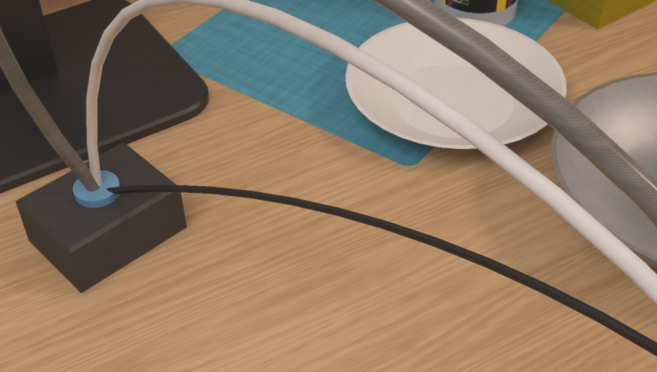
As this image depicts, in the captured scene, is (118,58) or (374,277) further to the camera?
(118,58)

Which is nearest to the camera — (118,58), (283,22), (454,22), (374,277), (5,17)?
(454,22)

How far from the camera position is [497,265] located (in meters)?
0.347

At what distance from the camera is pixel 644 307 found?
19.89 inches

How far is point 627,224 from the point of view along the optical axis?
546 mm

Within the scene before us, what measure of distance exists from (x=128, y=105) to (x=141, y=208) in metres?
0.132

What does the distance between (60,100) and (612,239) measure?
478mm

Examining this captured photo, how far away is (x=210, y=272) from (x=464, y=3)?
299mm

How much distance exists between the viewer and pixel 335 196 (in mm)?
573

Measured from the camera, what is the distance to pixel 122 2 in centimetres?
72.2

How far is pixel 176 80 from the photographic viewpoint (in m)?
0.647

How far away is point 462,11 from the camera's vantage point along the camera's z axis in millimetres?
697

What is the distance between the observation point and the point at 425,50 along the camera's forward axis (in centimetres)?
66.8

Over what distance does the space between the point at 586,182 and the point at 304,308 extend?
190 millimetres

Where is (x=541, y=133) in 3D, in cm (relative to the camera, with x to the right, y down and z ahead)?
(14.2, -3.5, 61.4)

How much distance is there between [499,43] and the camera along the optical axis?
2.175 ft

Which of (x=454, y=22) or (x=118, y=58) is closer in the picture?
(x=454, y=22)

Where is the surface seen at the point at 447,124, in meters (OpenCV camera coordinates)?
(0.034, -0.017, 0.262)

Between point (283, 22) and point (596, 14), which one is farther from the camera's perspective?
point (596, 14)

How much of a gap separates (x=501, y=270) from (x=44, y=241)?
28.4 centimetres

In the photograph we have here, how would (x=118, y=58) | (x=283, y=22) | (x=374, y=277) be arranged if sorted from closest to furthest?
(x=283, y=22) → (x=374, y=277) → (x=118, y=58)

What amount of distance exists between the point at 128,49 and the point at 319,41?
410 millimetres

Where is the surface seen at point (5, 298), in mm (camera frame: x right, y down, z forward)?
(-181, 63, 516)
